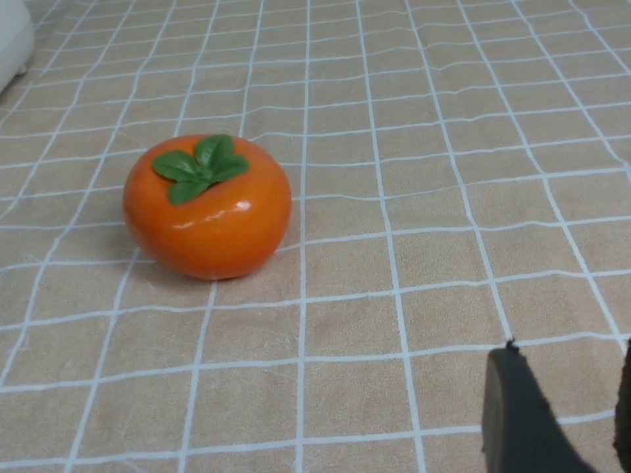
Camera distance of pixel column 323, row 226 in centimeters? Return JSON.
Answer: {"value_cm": 35.8}
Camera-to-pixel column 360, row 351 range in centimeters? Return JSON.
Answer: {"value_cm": 28.7}
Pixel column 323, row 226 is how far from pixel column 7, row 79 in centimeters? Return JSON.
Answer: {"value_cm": 33.2}
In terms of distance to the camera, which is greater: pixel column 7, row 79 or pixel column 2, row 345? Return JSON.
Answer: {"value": "pixel column 7, row 79"}
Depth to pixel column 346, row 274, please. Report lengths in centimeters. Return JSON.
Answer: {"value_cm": 32.6}
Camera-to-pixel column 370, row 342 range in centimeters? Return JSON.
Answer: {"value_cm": 29.0}
